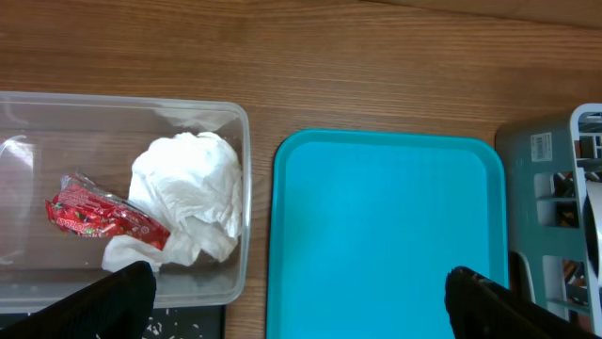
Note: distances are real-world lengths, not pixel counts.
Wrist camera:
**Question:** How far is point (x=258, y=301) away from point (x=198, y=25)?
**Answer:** Looks like 36cm.

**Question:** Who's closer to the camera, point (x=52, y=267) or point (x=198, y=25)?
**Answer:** Point (x=52, y=267) sits closer.

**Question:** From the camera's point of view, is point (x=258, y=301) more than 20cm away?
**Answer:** Yes

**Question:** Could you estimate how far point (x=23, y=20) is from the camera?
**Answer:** Maybe 37cm.

